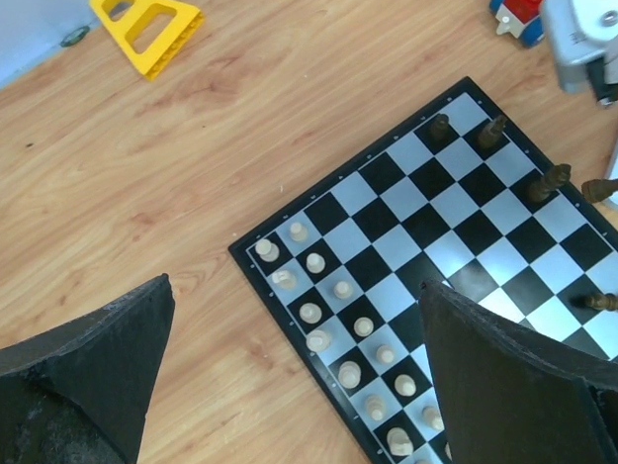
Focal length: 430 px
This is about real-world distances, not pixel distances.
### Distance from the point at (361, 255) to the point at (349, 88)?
178mm

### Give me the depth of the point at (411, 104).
430mm

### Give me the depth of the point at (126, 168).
448mm

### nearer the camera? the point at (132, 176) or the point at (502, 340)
the point at (502, 340)

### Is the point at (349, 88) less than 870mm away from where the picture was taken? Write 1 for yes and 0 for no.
1

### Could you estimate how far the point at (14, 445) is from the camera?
64mm

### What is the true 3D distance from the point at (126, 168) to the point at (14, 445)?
423mm

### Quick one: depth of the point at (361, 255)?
385mm

